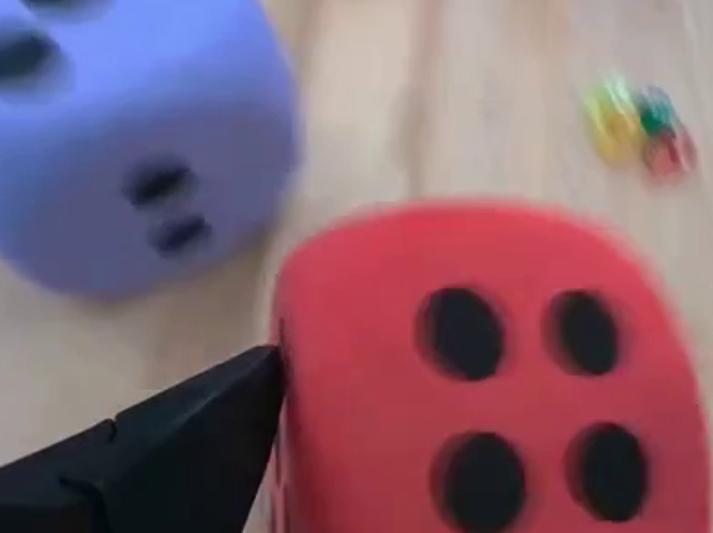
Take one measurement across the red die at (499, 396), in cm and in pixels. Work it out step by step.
Physical span ≈ 7.5 cm
Endpoints: (287, 396), (699, 396)
Span in the image = 699 − 287 = 412 px
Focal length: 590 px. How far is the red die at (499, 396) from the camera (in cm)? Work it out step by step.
Depth = focal length × physical span ÷ span in the image = 590 × 7.5 ÷ 412 = 10.7 cm
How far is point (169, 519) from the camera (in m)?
0.071
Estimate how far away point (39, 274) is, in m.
0.140
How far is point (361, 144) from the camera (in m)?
0.223
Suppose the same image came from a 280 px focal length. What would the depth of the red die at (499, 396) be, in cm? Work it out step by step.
Depth = focal length × physical span ÷ span in the image = 280 × 7.5 ÷ 412 = 5.1 cm
